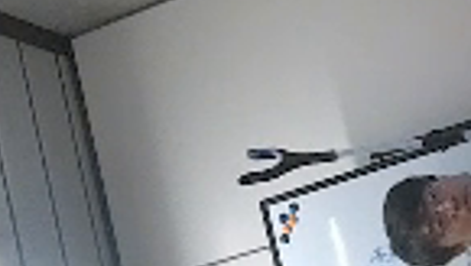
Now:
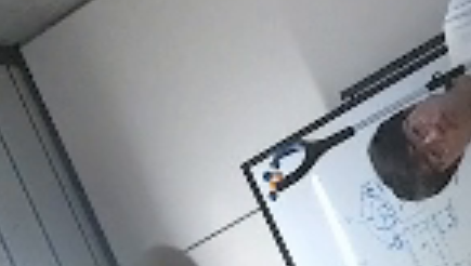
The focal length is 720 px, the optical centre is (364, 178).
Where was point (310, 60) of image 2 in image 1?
[346, 112]
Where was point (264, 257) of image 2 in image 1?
out of view
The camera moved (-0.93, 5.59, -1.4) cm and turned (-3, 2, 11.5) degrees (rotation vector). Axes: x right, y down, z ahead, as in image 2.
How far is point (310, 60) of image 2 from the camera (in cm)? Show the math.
Same point in image 1: (346, 112)
Lens distortion: small, but non-square pixels can throw off triangulation
Depth by eye ≈ 232.5 cm
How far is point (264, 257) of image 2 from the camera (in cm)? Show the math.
Same point in image 1: out of view, so can't triangulate
Depth by eye ≈ 237.0 cm
